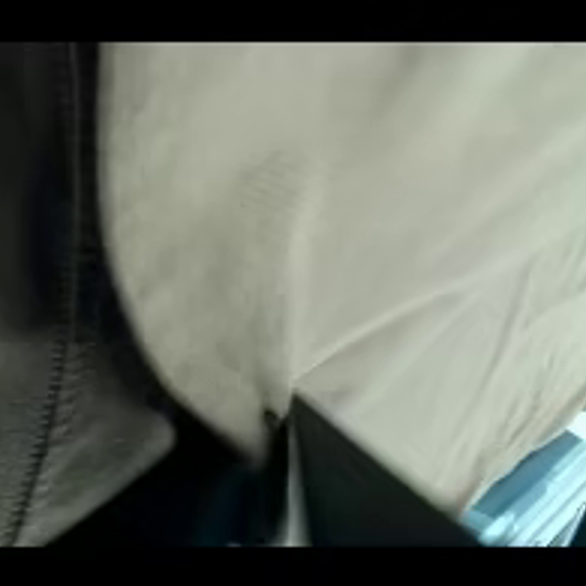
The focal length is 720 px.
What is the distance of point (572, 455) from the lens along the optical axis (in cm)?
65.5

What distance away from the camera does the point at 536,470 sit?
1.998 feet

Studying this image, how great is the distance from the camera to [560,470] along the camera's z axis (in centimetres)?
65.1

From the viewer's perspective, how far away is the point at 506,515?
1.989 ft

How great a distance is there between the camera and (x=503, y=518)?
23.60 inches

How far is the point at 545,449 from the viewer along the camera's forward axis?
607mm
